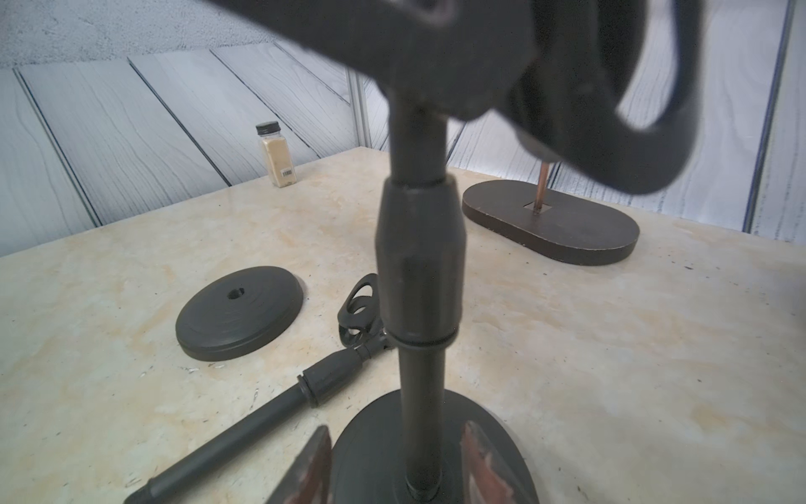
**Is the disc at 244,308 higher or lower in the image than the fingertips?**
Higher

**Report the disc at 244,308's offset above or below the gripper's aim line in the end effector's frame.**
0.058 m down

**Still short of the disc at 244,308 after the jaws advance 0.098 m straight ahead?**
Yes

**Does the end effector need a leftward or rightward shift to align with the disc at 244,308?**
left

